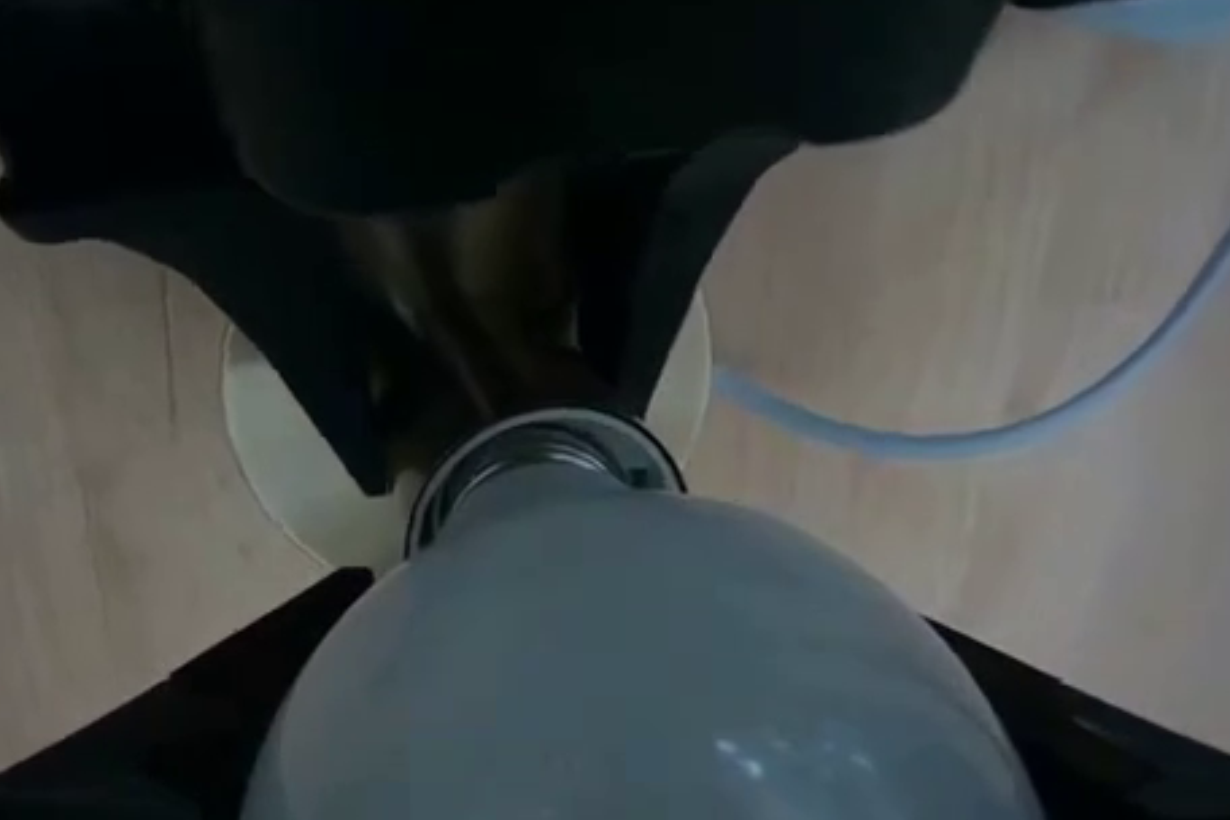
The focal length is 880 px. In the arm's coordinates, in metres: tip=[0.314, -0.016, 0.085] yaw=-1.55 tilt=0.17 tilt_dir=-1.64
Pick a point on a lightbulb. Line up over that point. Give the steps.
Lightbulb: at (632, 705)
Where the gripper would land: (483, 387)
Error right in the picture ≈ -0.010 m, ignoring height (the point only appears right of the landing spot because of the viewpoint)
Error up in the picture ≈ 0.020 m, ignoring height (the point only appears below the landing spot because of the viewpoint)
Picture right, in the arm's axes = (cos(yaw), sin(yaw)) = (cos(-1.55), sin(-1.55)) = (0.021, -1.000)
Picture up, in the arm's axes = (-sin(yaw), cos(yaw)) = (1.000, 0.021)
Move = error right × picture right + error up × picture up = -0.010 × (0.021, -1.000) + 0.020 × (1.000, 0.021) = (0.020, 0.010) m
Target = tip + move = (0.314, -0.016) + (0.020, 0.010) = (0.334, -0.006) m
Length of the move = √(0.020² + 0.010²) = 0.022 m
Lined up before moving (within 0.02 m)? 0.022 ≥ 0.02, so no
